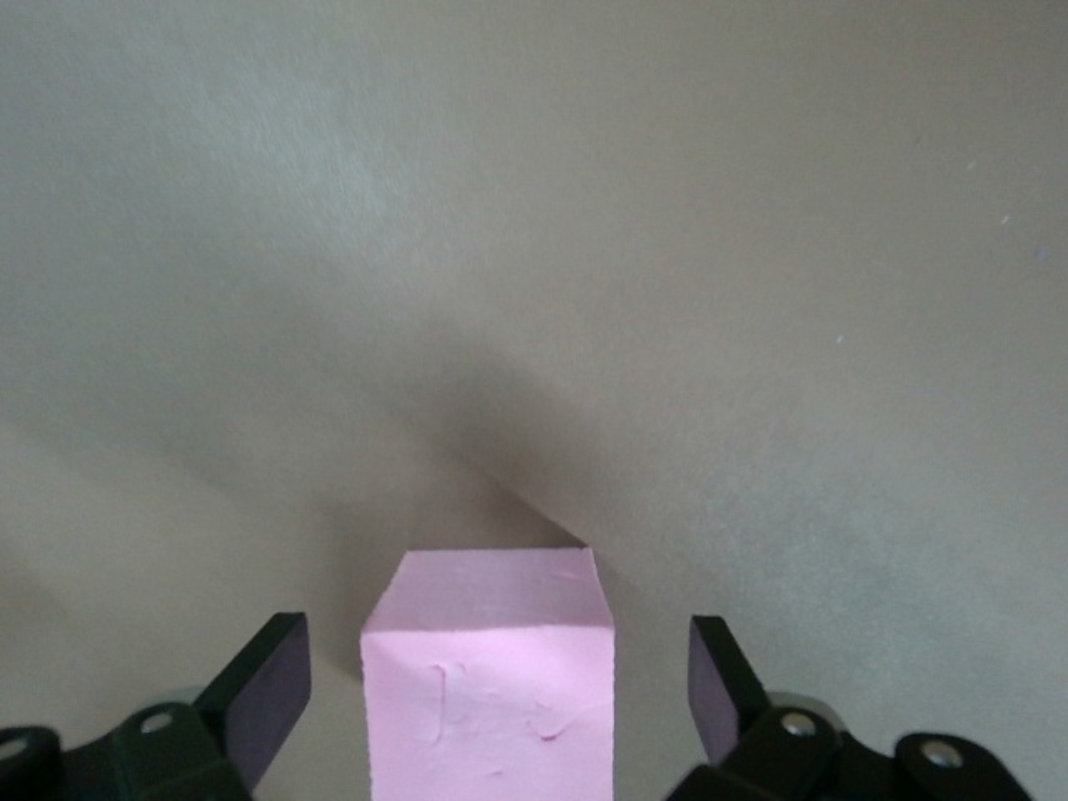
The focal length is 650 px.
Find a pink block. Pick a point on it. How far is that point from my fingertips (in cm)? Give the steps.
Where the fingertips would meet: pixel (498, 652), depth ~ 16.4 cm
Pink block: pixel (488, 646), depth ~ 15.6 cm
Ahead = object depth - fingertip depth = 15.6 - 16.4 = -0.8 cm
Right of the fingertips ~ -0.2 cm
Down from the fingertips ~ -0.5 cm
Total distance = sqrt(ahead**2 + right**2 + down**2) = sqrt((-0.8)**2 + (-0.2)**2 + (-0.5)**2) = 1.0 cm
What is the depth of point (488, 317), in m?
0.209
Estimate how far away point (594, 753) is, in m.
0.159
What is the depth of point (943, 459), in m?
0.217
